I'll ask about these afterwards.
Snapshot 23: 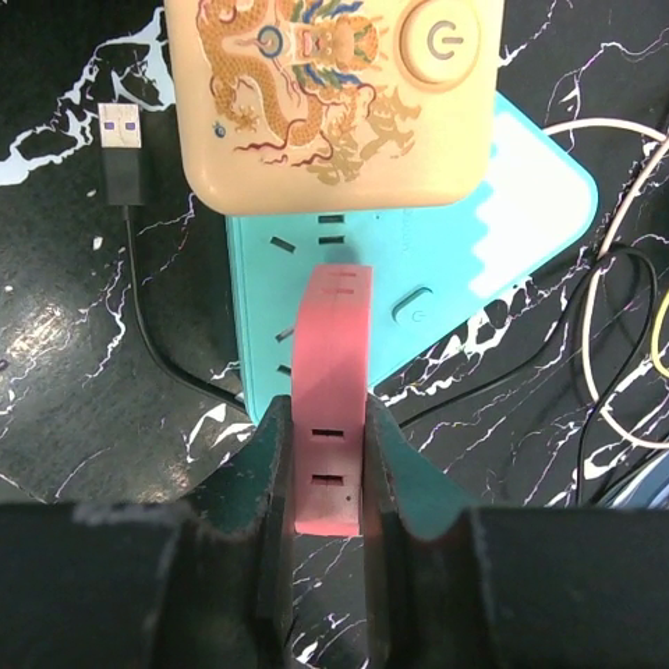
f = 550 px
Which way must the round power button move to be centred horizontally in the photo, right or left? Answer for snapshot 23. left
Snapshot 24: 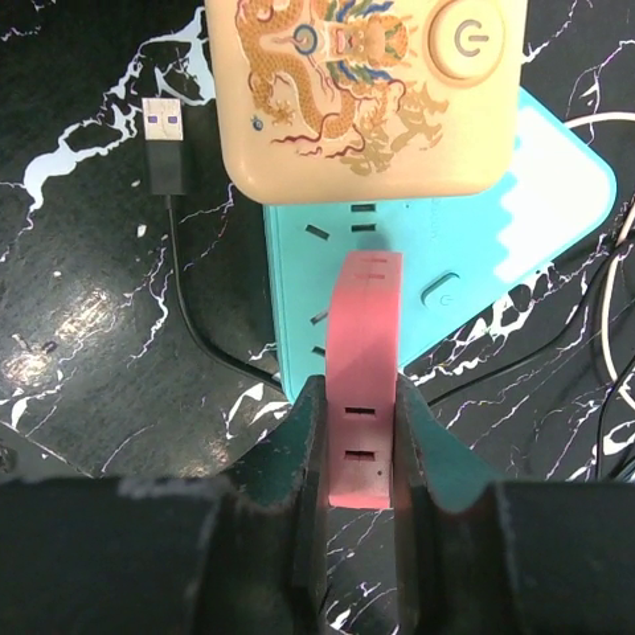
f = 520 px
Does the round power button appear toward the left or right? right
